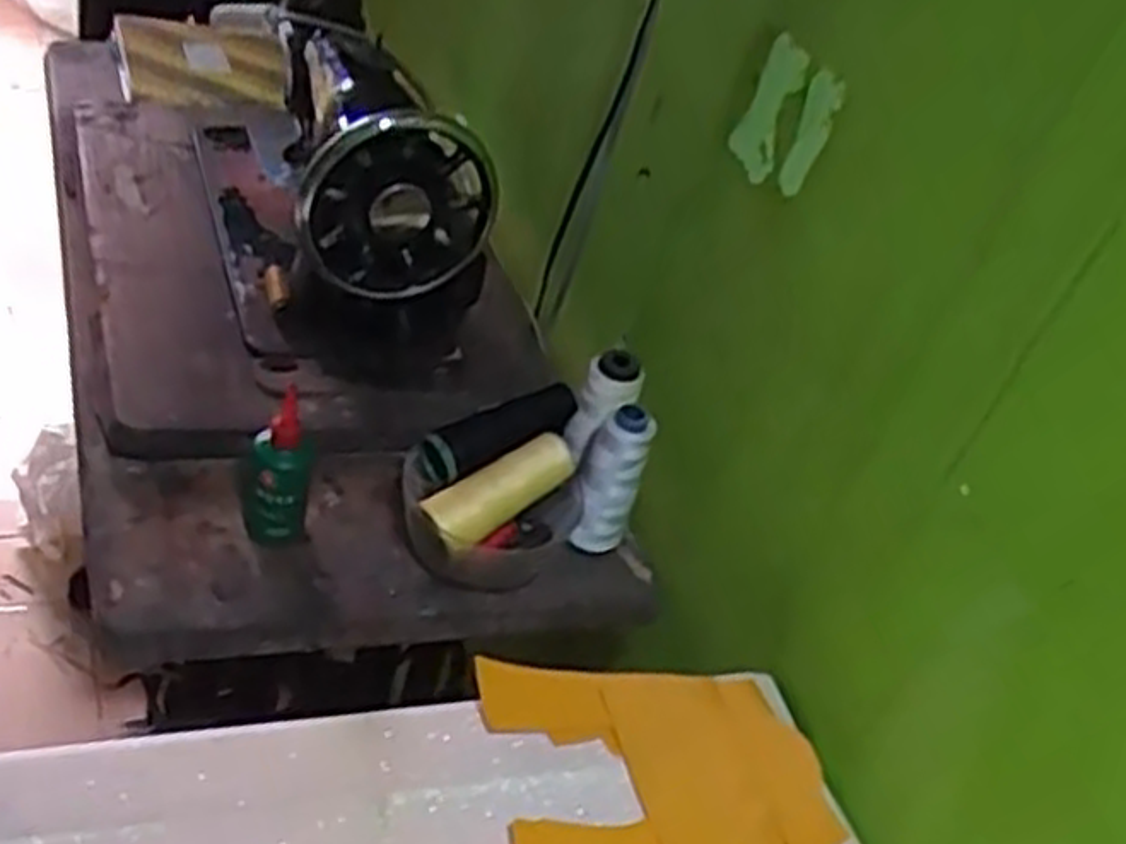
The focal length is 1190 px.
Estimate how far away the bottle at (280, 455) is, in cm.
78.8
